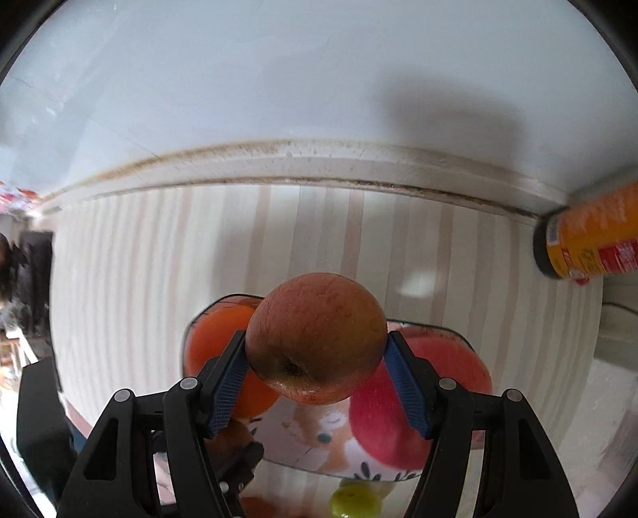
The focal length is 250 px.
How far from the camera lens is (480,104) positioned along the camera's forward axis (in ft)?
0.29

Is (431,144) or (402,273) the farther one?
(402,273)

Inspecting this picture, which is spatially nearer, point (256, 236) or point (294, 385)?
point (294, 385)

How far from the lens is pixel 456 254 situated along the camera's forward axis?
7.55 inches

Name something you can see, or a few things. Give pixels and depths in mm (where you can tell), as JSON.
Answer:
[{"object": "plate", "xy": [303, 442], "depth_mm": 200}, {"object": "russet apple", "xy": [317, 337], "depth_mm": 92}, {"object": "pink-red apple", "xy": [383, 430], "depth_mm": 117}, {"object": "wall ledge", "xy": [319, 163], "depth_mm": 186}, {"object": "orange-labelled bottle", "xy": [594, 239]}]

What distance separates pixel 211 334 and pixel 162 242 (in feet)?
0.53

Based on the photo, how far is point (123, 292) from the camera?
256 millimetres

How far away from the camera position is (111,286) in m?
0.26

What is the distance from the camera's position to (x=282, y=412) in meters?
0.21

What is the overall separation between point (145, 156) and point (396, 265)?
273 millimetres

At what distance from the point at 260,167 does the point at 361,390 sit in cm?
19.2

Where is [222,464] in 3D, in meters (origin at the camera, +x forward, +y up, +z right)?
(0.114, -0.124, -0.061)

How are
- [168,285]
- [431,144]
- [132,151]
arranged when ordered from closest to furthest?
[431,144] < [132,151] < [168,285]

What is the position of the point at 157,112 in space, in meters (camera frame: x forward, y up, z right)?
(0.122, 0.114, -0.114)

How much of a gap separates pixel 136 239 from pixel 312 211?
0.23 m

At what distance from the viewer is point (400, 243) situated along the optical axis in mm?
201

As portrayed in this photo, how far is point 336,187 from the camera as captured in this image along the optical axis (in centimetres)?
21.1

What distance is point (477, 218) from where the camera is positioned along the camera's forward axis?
188 millimetres
